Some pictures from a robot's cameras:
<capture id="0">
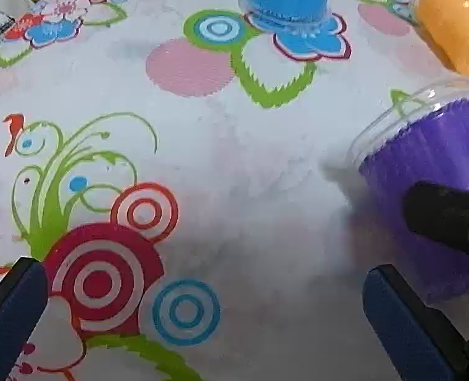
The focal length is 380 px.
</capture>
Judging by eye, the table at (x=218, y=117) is 20.9 cm from the camera.
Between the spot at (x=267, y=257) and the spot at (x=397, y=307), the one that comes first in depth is the spot at (x=397, y=307).
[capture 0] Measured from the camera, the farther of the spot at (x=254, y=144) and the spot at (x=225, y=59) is the spot at (x=225, y=59).
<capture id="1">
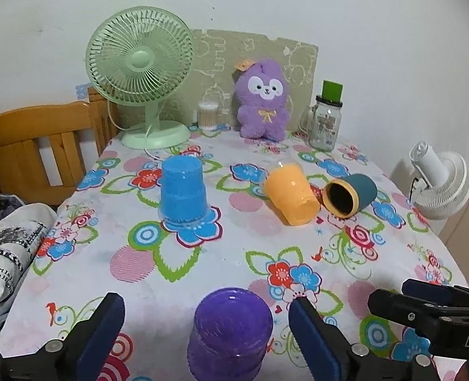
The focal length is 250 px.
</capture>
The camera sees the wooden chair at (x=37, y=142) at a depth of 61.6 cm.
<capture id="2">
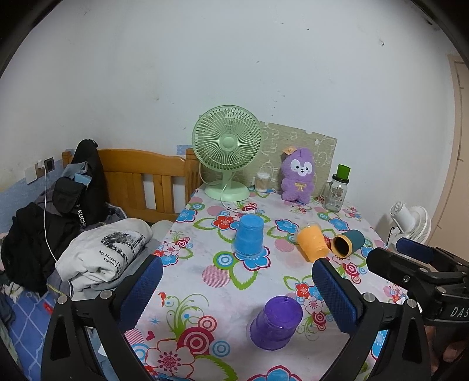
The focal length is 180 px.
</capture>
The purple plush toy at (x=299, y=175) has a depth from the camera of 66.1 cm.
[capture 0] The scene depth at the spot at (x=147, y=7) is 26.7 cm.
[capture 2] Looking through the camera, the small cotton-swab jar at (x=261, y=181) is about 74.0 cm away.
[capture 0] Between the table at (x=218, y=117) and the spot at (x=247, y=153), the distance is 2.9 cm.
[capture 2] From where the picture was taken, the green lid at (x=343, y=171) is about 59.4 cm away.
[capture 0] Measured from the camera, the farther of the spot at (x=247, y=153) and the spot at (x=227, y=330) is the spot at (x=247, y=153).
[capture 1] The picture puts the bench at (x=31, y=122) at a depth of 55.3 cm.
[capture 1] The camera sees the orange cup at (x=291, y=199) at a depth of 33.9 cm.
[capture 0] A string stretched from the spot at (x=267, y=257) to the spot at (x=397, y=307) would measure 7.8 cm.
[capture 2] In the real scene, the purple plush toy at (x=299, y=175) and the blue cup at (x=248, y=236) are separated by 39.7 cm, point to point.
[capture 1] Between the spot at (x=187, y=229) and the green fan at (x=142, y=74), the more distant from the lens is the green fan at (x=142, y=74).
